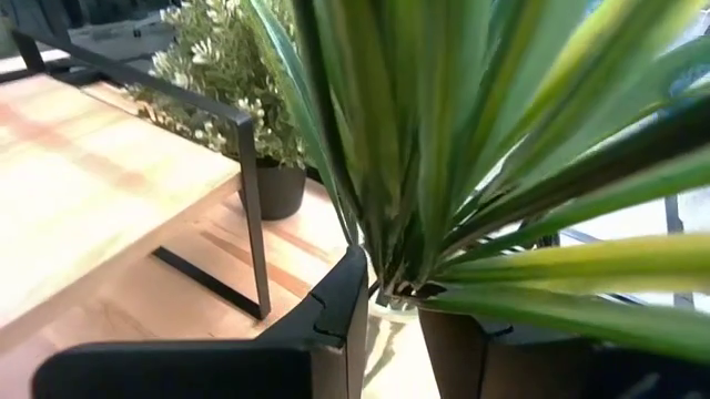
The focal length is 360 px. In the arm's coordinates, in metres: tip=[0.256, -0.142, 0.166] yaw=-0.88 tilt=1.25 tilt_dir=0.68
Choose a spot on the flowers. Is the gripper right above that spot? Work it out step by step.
Flowers: at (444, 144)
Where the gripper would land: (386, 330)
Offset right in the picture ≈ 0.003 m
Offset up in the picture ≈ -0.014 m (measured parallel to the ground, though from here the point appears above the landing spot)
Picture right, in the arm's axes = (cos(yaw), sin(yaw)) = (cos(-0.88), sin(-0.88)) = (0.637, -0.771)
Picture up, in the arm's axes = (-sin(yaw), cos(yaw)) = (0.771, 0.637)
Move = offset right × picture right + offset up × picture up = 0.003 × (0.637, -0.771) + (-0.014) × (0.771, 0.637) = (-0.009, -0.011) m
Target = tip + move = (0.256, -0.142) + (-0.009, -0.011) = (0.247, -0.153) m
Distance to move = √((-0.009)² + (-0.011)²) = 0.014 m
Lined up (within 0.02 m)? 0.014 < 0.02, so yes
